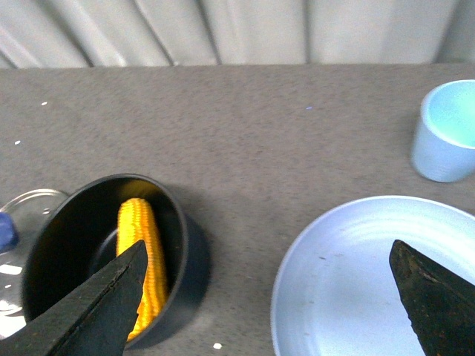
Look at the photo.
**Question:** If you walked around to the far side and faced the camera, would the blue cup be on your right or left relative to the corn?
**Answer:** left

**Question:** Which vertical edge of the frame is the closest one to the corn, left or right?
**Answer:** left

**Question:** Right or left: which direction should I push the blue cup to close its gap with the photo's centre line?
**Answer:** left

